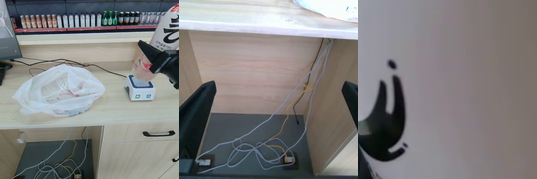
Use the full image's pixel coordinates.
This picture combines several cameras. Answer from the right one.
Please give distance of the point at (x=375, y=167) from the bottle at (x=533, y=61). 4.3 centimetres
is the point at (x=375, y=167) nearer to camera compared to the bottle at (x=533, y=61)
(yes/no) No
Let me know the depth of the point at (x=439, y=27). 4.6 centimetres
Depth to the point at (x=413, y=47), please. 4.9 centimetres
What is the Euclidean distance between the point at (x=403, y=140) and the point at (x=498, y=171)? 1.8 centimetres
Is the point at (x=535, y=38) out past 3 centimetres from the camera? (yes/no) Yes
